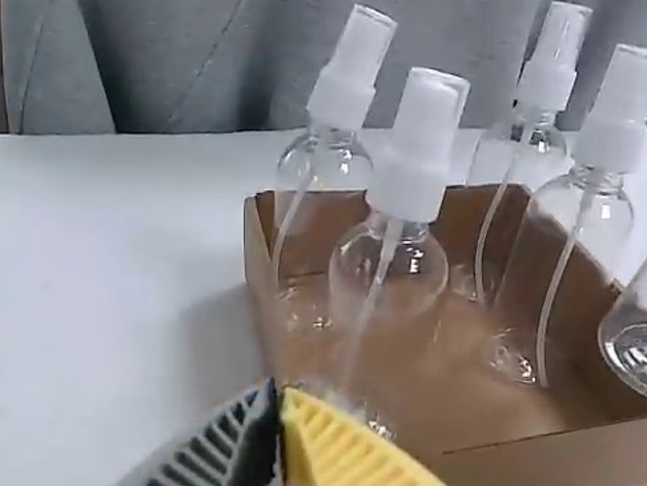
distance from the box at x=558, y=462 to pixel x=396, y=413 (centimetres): 8.5
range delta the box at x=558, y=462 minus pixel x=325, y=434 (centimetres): 13.7
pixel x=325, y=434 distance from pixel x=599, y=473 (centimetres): 20.1
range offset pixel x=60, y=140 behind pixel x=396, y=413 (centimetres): 22.4
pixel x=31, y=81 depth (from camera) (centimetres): 53.0
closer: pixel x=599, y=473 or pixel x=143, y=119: pixel x=599, y=473
